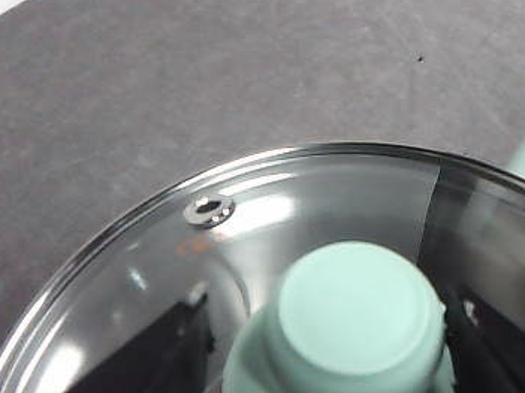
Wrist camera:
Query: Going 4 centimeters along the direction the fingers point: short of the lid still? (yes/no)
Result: yes
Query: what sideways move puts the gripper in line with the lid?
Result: left by 2.9 centimeters
